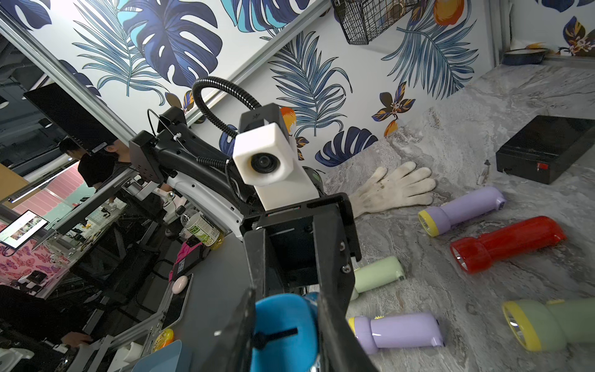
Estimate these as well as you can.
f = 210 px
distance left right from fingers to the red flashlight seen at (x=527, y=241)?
Right by 12.8 inches.

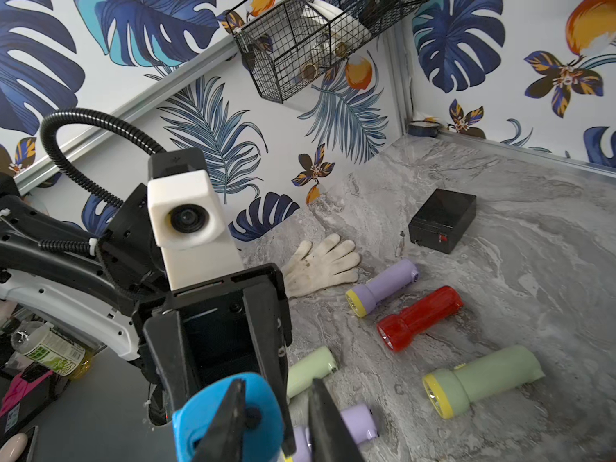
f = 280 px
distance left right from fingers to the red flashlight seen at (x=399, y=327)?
Right by 6.7 inches.

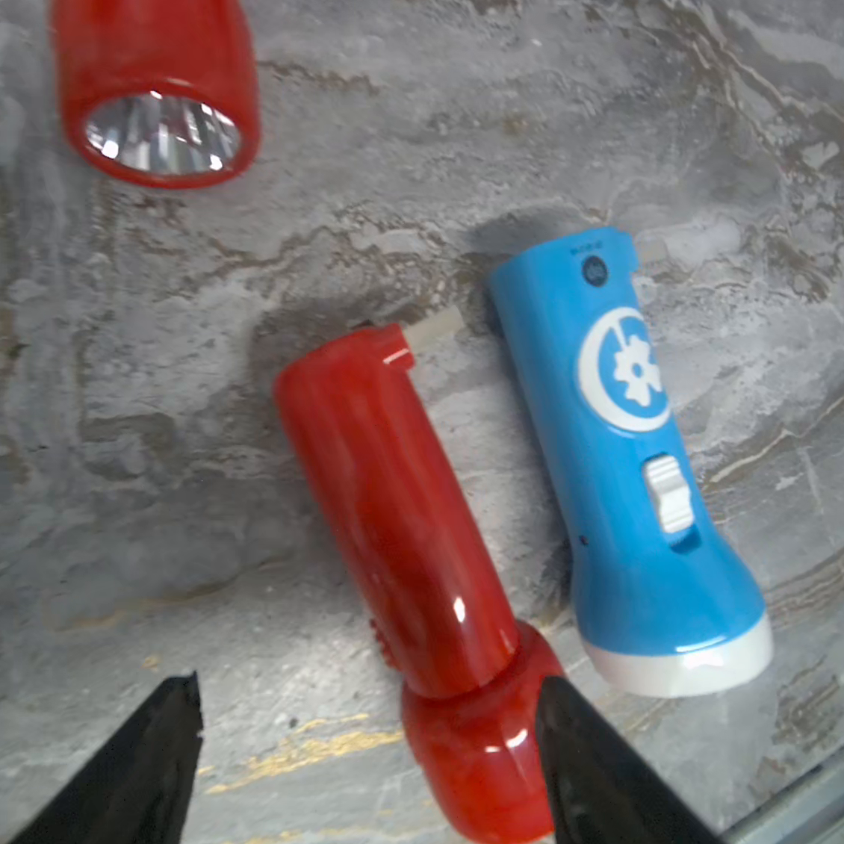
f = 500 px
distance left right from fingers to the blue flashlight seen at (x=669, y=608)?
Right by 3.0 inches.

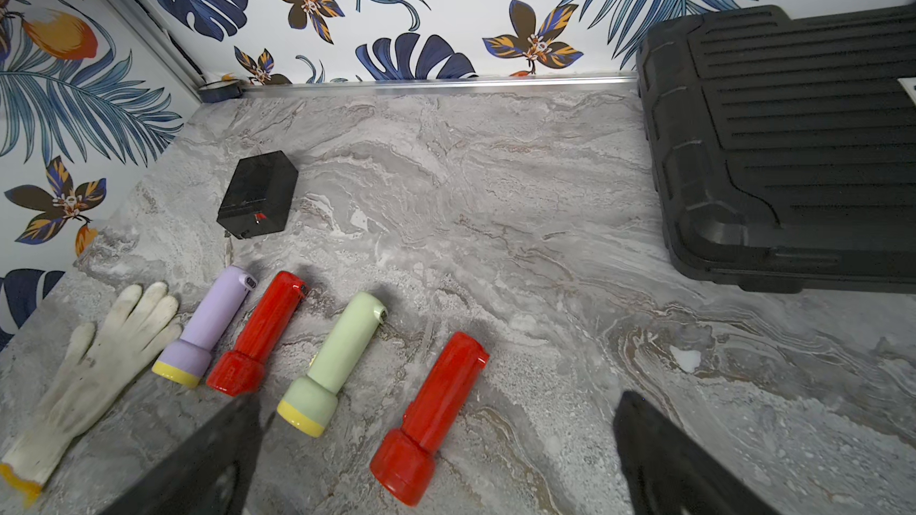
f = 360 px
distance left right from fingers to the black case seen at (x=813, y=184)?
Right by 10.7 inches.

